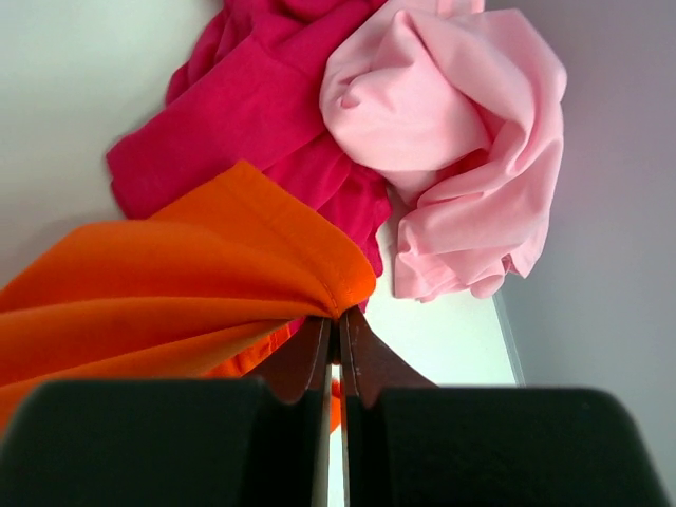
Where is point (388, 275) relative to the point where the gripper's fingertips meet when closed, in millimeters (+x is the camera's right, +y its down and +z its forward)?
(45, -3, 218)

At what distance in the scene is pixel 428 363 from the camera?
15.78 inches

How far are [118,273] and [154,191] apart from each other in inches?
3.15

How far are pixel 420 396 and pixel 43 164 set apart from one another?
0.895 ft

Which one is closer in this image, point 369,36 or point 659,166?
point 369,36

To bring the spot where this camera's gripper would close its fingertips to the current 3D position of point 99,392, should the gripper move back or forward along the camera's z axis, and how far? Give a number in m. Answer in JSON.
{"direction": "back", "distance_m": 0.115}

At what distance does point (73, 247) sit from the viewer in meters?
0.198

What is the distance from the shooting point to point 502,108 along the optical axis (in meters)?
0.231

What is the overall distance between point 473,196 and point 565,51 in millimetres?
169

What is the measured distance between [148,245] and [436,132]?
7.02 inches

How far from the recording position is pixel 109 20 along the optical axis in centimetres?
24.5

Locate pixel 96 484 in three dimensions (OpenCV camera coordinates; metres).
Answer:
(-0.018, 0.016, 0.030)

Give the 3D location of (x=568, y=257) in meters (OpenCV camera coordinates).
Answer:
(0.235, -0.002, 0.419)

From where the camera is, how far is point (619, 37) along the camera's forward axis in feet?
1.008

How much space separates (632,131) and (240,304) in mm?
349

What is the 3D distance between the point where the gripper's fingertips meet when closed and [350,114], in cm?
12.9

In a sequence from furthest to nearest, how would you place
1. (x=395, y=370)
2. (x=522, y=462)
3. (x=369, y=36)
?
(x=369, y=36)
(x=395, y=370)
(x=522, y=462)

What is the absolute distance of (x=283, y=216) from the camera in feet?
0.512

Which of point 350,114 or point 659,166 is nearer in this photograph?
point 350,114

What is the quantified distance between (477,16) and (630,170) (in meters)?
0.189

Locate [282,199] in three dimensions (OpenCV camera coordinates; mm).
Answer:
(-22, -24, 162)

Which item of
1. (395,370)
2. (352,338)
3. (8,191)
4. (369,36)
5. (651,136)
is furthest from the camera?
(651,136)

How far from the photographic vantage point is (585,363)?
459mm

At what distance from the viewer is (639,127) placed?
322mm

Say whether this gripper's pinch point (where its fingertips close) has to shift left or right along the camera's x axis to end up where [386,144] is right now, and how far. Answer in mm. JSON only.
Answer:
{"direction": "right", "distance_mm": 30}

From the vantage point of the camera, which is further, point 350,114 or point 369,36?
point 369,36

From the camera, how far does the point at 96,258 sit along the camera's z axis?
19.0cm
